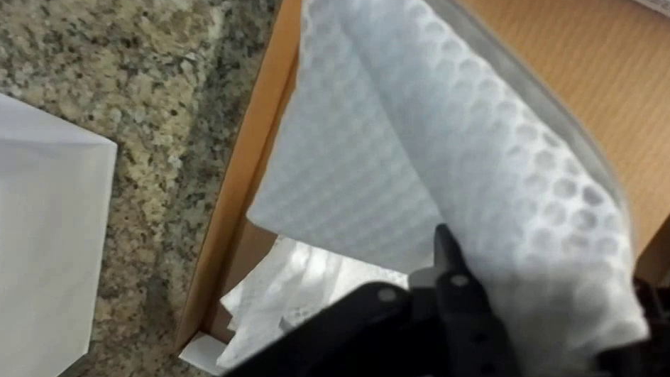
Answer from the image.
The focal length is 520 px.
Prompt: Estimate the distance that separates the spot at (79, 197) and the spot at (178, 367).
a: 333 millimeters
b: 191 millimeters
Response: b: 191 millimeters

Prompt: Estimate the distance that separates the spot at (238, 59) and the spot at (545, 167).
a: 327 millimeters
b: 94 millimeters
c: 611 millimeters
d: 175 millimeters
Response: a: 327 millimeters

Prompt: Estimate the distance that separates the spot at (356, 93) and the spot at (470, 156).
a: 91 millimeters
b: 184 millimeters
c: 45 millimeters
d: 369 millimeters
Response: c: 45 millimeters

Prompt: distance from camera to the spot at (470, 156)?
a: 255 millimeters
b: 124 millimeters
Response: b: 124 millimeters

